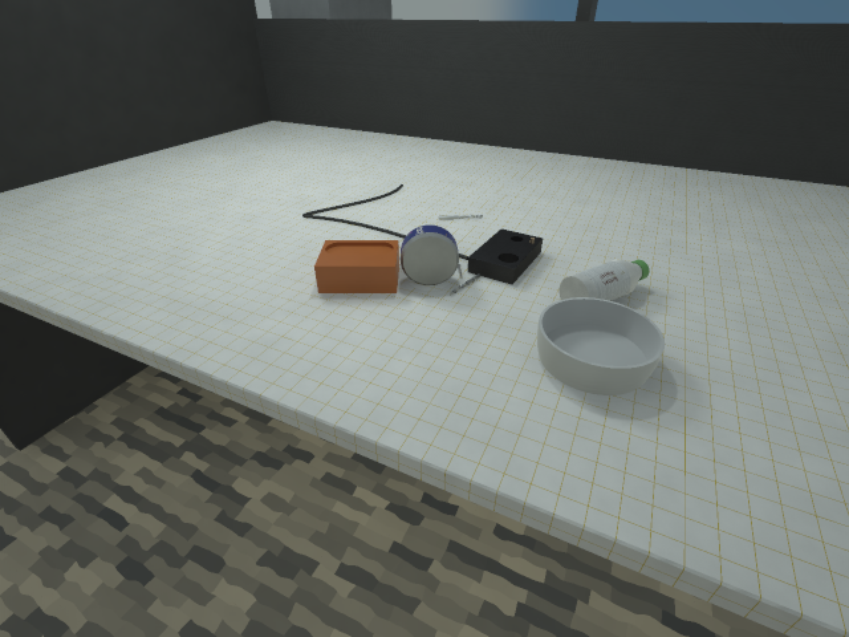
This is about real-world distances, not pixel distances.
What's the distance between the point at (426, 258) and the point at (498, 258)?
Approximately 12 cm
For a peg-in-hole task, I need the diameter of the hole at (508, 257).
Approximately 3 cm
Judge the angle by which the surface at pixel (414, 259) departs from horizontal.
Approximately 90°
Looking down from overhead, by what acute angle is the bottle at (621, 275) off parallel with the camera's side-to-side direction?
Approximately 31°
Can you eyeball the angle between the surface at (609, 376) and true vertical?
Approximately 3°
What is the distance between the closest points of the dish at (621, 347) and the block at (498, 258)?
Approximately 12 cm
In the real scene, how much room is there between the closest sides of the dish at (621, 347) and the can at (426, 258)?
Approximately 16 cm
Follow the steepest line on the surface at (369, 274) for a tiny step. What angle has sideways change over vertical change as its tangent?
Approximately 0°
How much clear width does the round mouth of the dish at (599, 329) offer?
Approximately 13 cm
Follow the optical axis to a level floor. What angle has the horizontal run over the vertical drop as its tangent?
Approximately 55°
